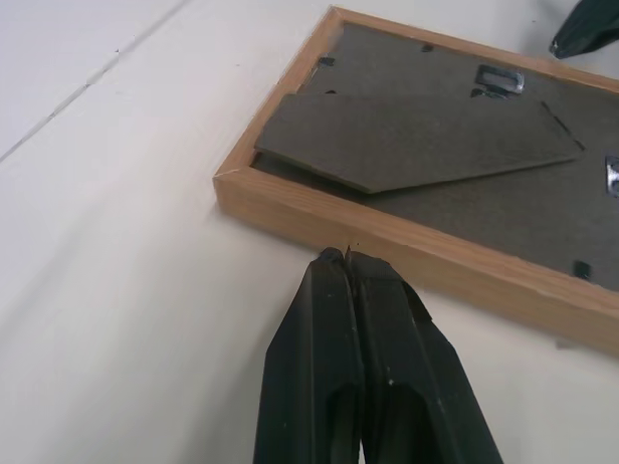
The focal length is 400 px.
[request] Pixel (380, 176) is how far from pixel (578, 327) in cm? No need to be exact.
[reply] I'd say 7 cm.
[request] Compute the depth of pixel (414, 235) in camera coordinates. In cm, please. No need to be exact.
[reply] 11 cm, roughly.
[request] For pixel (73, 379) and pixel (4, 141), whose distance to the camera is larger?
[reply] Pixel (4, 141) is the more distant one.
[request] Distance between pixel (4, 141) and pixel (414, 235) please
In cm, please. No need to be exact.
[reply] Roughly 17 cm in a straight line.
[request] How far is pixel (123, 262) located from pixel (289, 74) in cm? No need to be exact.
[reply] approx 9 cm
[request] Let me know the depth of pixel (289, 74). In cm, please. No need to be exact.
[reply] That's 16 cm.
